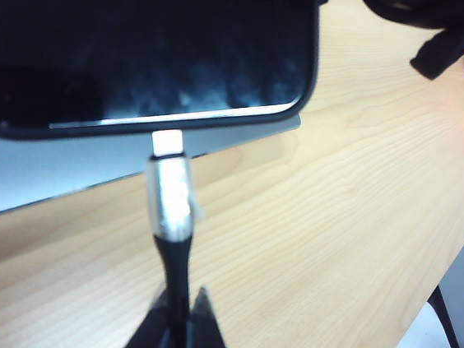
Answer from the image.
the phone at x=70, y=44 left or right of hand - Left.
